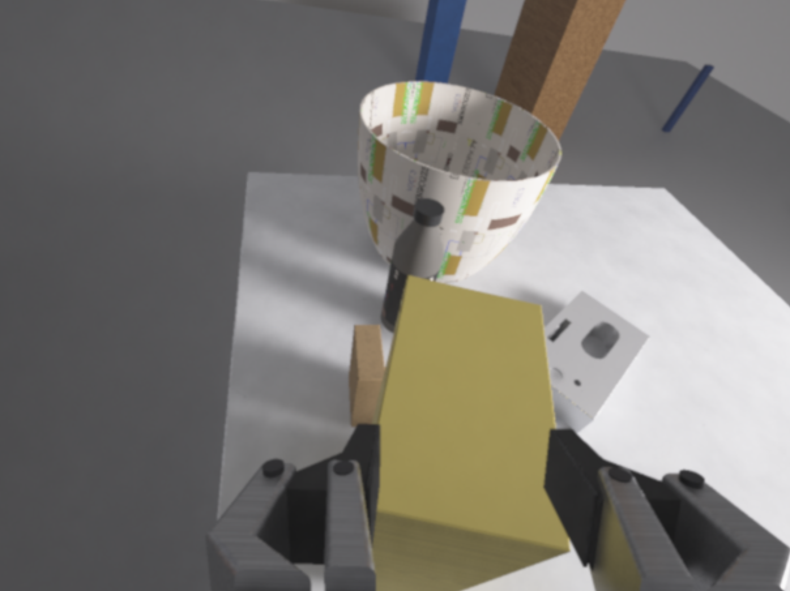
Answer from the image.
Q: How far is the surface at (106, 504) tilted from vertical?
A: 90 deg
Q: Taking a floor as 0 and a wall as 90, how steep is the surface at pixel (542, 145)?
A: 89 deg
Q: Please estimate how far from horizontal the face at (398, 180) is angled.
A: 89 deg
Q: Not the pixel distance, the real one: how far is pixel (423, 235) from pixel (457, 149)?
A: 12.2 inches
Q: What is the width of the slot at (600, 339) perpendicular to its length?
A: 1.3 inches
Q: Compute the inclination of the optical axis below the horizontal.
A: 47 deg
